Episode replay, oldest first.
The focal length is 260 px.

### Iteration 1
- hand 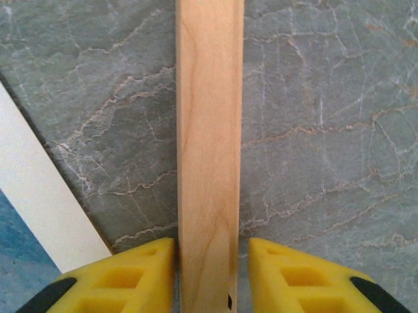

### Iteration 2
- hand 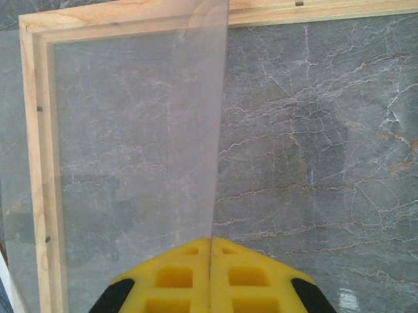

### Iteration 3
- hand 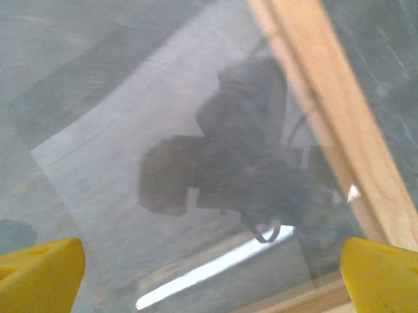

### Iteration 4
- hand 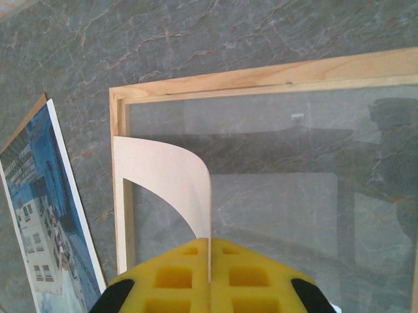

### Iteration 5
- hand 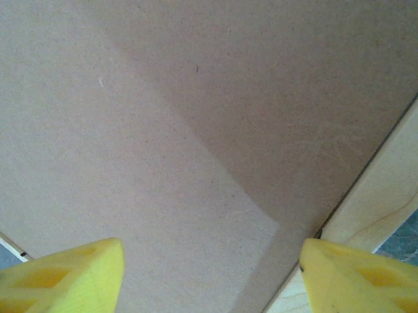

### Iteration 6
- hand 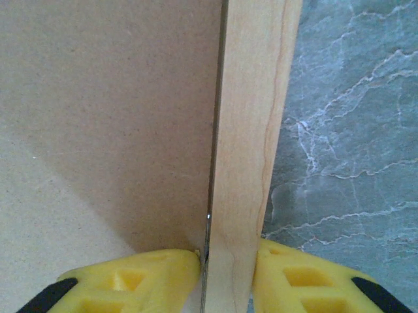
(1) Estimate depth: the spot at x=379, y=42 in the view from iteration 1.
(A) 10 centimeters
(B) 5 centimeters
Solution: A
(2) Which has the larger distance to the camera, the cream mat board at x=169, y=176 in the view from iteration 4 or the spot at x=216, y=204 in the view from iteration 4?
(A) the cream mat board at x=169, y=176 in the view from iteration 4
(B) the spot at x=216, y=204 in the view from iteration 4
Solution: B
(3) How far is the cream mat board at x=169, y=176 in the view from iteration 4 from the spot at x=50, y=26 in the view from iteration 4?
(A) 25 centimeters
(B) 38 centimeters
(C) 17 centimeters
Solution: B
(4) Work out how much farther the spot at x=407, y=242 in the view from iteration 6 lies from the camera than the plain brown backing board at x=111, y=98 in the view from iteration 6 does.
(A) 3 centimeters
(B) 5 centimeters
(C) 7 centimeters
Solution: A
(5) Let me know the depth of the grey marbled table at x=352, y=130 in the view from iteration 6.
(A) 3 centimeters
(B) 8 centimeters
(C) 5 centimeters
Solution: B
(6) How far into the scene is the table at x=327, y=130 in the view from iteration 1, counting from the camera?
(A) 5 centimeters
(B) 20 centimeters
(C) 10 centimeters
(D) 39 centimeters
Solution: C
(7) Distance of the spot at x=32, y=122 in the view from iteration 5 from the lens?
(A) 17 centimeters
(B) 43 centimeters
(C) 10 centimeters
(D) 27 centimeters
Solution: A
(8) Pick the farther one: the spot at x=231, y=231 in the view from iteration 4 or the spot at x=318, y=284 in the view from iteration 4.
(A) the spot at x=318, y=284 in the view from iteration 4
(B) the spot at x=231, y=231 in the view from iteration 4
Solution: B
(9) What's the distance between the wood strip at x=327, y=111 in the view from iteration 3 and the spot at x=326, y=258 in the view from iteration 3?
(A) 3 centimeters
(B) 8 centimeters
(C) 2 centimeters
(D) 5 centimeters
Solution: B
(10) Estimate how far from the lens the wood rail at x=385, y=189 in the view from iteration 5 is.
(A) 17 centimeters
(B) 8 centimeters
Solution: B
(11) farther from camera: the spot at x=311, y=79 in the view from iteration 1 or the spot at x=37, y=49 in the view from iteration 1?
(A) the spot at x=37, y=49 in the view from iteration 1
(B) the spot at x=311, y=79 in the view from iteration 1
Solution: B
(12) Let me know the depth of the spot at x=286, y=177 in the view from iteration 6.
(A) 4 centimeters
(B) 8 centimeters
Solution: B
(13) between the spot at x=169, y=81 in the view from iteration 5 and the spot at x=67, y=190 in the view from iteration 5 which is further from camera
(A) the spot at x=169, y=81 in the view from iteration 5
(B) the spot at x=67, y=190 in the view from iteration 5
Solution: B
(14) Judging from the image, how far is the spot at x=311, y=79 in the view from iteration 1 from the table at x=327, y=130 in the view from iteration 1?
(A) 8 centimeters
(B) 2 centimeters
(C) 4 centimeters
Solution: B
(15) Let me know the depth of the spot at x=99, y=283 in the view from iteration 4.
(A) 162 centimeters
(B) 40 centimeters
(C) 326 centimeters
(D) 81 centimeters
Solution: B
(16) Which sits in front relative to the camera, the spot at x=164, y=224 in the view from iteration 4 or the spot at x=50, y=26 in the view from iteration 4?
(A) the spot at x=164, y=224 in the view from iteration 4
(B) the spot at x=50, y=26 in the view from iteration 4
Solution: A
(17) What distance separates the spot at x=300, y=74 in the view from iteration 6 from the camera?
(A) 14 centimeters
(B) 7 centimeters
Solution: B
